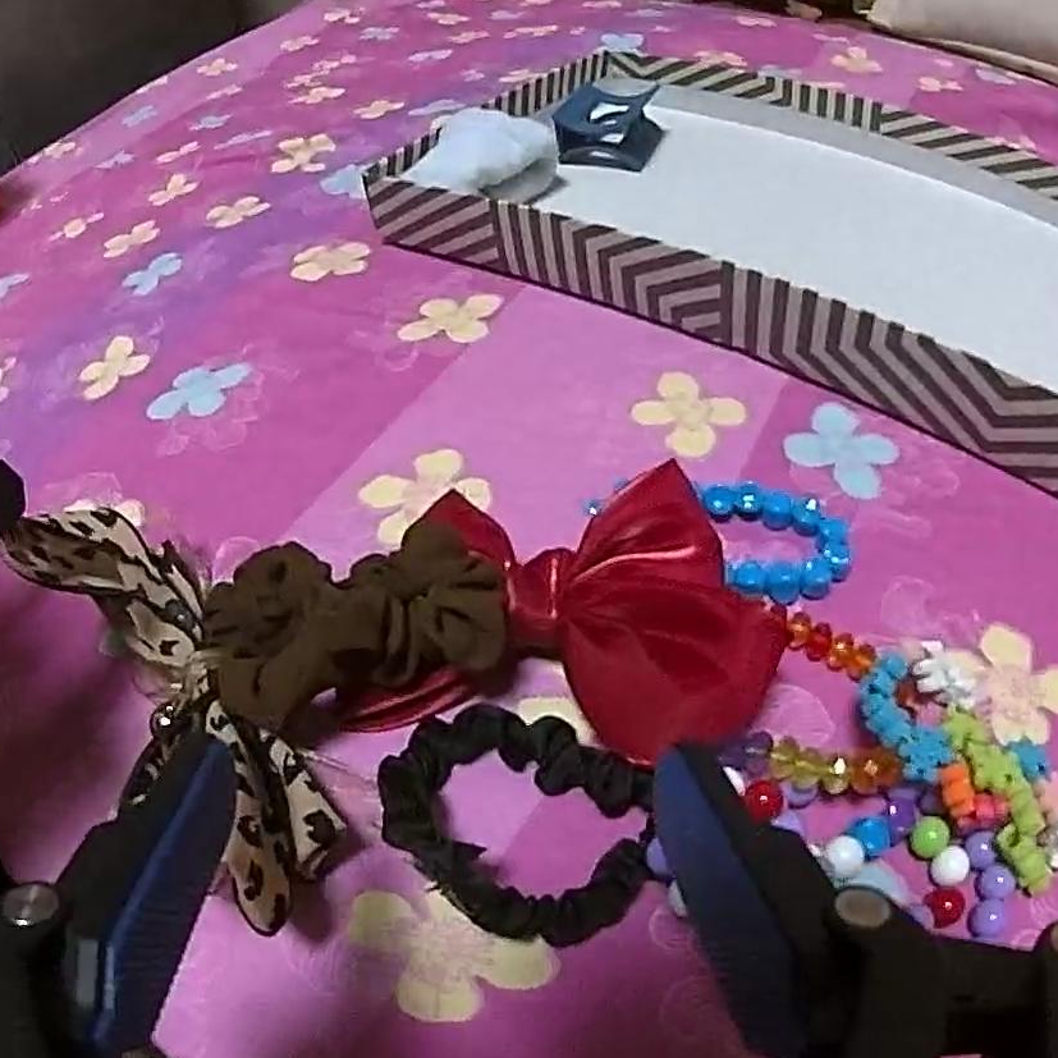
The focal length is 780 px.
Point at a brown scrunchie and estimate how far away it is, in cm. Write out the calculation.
Position in the image: (291, 637)
Edge pixels: (217, 654), (500, 574)
Size in the image = sqrt((500 - 217)^2 + (654 - 574)^2) = 294 px
Real size: about 7.2 cm
Depth = focal length * real size / size in the image = 780 * 7.2 / 294 = 19.1 cm
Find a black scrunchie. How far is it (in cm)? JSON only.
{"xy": [411, 781], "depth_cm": 17.0}
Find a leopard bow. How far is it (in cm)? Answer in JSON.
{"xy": [85, 550], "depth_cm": 20.2}
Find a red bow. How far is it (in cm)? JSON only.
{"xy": [667, 654], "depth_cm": 17.1}
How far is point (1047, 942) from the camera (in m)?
0.061
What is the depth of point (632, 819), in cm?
16.6
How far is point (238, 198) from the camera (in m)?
0.435
